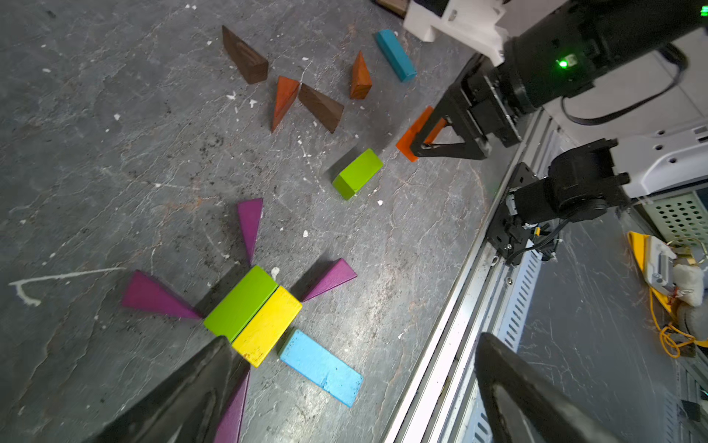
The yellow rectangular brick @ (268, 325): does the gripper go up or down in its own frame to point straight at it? Go down.
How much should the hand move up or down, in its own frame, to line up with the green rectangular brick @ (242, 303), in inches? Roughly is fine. The up/down move of the end effector in its own frame that lines it up with the green rectangular brick @ (242, 303) is 3 in down.
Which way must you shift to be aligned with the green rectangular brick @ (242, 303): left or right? left
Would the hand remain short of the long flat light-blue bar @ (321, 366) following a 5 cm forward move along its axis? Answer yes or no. Yes.
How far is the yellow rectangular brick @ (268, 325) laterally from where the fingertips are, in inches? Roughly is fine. Estimate: 3 in to the left.
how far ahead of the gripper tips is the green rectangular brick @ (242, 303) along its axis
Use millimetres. I'd say 98 mm.
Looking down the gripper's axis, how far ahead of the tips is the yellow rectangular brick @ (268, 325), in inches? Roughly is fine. Something like 4 in.
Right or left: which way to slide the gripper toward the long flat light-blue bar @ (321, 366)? I'm going with left.
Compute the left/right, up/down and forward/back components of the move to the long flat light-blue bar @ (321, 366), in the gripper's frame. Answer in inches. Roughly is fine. You'd move 1 in to the left, 6 in down and 4 in forward.
